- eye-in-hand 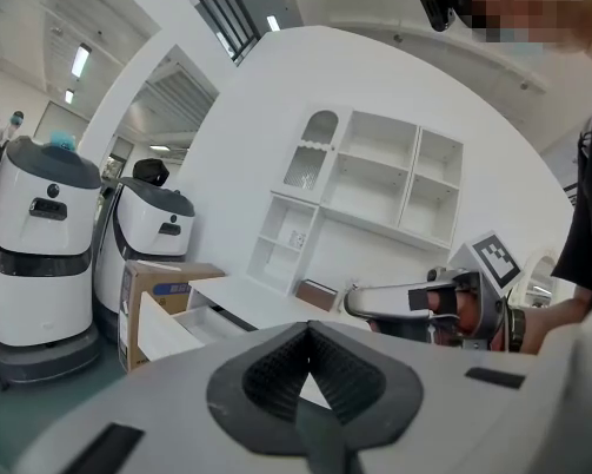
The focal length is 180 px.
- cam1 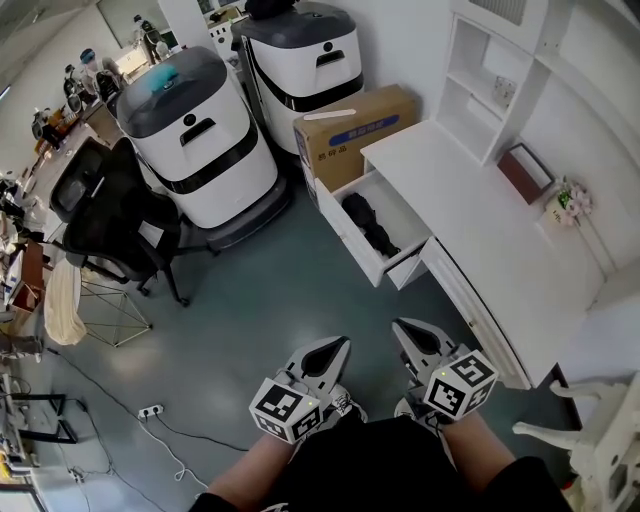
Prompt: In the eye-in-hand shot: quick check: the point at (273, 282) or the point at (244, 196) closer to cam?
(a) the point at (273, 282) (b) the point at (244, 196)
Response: a

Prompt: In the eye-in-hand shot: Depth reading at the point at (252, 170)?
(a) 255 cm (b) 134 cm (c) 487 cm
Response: b

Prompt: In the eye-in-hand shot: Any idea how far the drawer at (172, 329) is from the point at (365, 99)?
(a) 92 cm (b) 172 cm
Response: b

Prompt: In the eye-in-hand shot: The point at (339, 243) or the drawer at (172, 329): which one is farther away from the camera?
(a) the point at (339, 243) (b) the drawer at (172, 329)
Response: a

